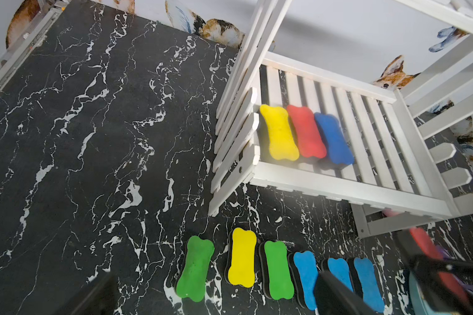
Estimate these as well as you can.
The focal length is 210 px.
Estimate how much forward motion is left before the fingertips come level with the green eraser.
Roughly 4.9 inches ahead of the tips.
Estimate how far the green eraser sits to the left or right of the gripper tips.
Roughly 1.2 inches left.
